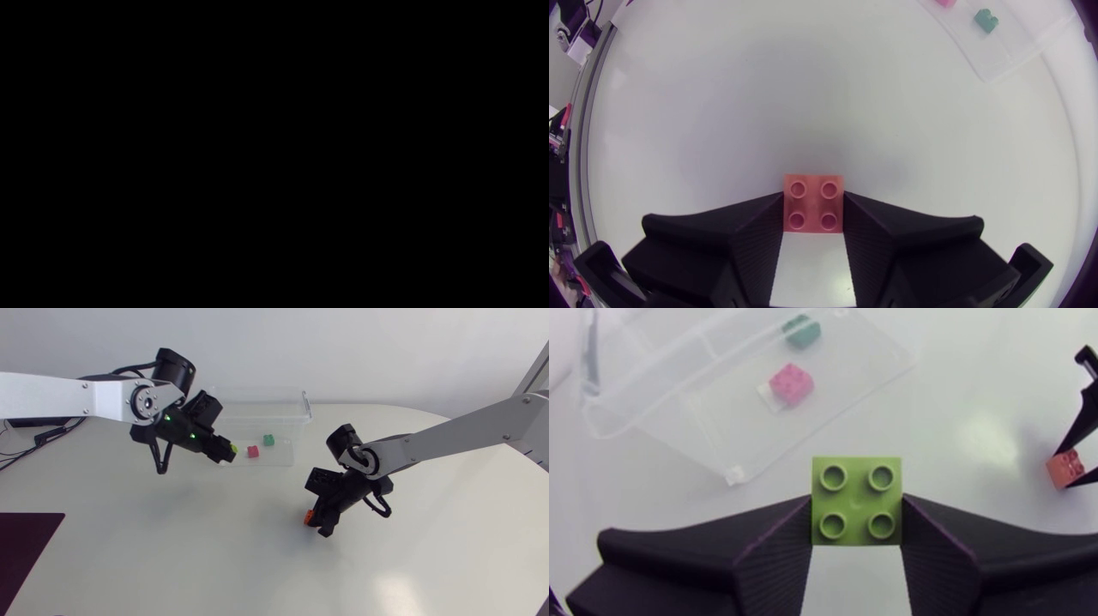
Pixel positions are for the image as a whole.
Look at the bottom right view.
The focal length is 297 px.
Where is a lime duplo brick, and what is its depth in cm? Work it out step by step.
Position in the image: (857, 500)
Edge pixels: (856, 456), (856, 546)
Apparent size = 546 - 456 = 90 px
True size ≈ 3.3 cm
Depth = focal length × true size / apparent size = 297 × 3.3 / 90 = 10.9 cm
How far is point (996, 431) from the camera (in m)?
0.275
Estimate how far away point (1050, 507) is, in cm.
23.4
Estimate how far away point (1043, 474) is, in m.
0.250
